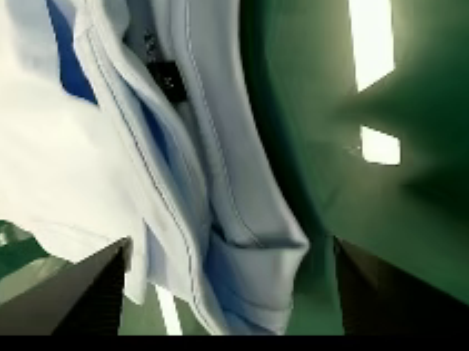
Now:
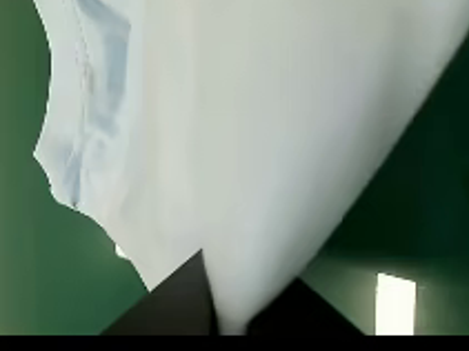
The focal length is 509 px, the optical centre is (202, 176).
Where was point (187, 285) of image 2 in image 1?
on the gripper
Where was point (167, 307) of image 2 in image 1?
on the gripper
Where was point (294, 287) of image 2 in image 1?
on the gripper
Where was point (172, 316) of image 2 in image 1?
on the gripper
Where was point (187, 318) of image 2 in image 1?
on the gripper
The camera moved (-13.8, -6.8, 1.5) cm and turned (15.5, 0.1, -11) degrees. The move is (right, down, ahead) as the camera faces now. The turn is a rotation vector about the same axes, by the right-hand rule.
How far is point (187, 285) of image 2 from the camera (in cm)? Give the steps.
Match in image 1: it moves with the camera, so can't triangulate
Depth by eye ~ 12.8 cm
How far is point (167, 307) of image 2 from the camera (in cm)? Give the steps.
Match in image 1: it moves with the camera, so can't triangulate
Depth by eye ~ 11.5 cm
